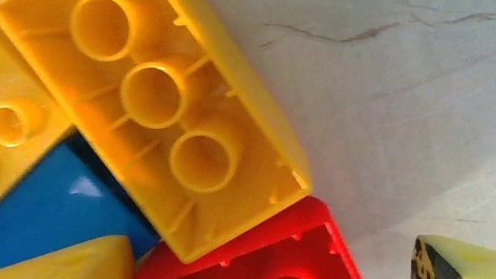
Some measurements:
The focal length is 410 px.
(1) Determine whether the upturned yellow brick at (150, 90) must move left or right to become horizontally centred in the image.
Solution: Right
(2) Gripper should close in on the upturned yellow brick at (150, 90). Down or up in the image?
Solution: Up
